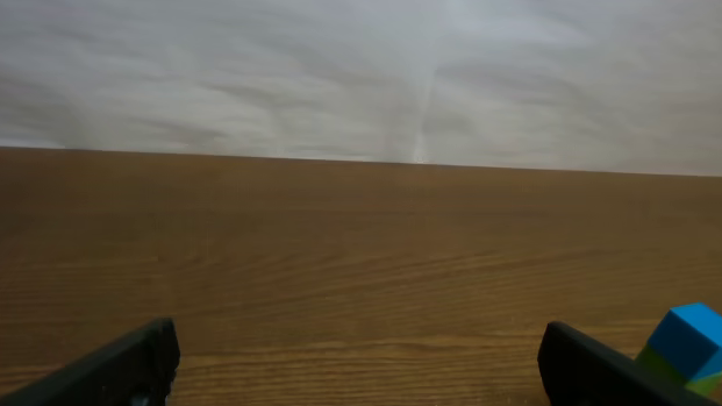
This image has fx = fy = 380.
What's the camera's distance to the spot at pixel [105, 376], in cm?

7.2cm.

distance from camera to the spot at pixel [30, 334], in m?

0.282m.

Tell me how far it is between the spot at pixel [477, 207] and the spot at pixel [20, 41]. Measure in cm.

66.6cm.

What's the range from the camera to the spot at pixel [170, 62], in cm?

53.2cm.

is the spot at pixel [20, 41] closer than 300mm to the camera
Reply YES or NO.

NO.

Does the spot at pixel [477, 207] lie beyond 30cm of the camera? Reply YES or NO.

YES.

